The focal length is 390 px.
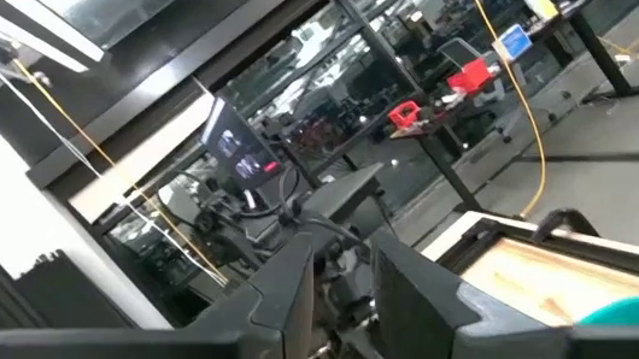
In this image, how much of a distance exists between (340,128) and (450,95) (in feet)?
4.58

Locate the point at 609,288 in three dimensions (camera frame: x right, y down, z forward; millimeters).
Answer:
(349, 132, 476)

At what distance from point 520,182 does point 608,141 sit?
0.56 meters

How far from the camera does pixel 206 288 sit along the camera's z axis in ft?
11.38

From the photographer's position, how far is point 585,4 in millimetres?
2418

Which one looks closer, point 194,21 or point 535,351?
point 535,351

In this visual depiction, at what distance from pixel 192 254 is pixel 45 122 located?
1630 mm

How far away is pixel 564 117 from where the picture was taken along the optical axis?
3111 millimetres

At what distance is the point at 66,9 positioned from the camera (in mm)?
2520

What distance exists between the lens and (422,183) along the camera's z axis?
3.80 metres

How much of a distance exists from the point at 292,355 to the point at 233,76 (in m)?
3.66

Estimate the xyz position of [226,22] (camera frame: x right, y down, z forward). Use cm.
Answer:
(-80.7, -135.6, 335.0)

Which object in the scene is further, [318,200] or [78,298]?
[78,298]

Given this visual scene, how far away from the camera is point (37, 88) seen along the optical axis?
10.217 ft

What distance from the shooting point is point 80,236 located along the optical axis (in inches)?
126.20

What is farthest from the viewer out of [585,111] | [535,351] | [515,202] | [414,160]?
[414,160]

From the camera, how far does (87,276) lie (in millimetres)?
3096

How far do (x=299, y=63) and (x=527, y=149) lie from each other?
6.827ft

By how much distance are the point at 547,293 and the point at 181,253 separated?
10.874 ft

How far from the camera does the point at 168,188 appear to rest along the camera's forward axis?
343.4cm

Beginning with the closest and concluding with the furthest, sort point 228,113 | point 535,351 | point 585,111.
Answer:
point 535,351 < point 228,113 < point 585,111

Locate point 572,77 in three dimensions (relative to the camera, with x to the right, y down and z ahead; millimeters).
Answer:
(2350, -949, 3680)

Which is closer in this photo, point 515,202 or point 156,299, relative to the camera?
point 515,202
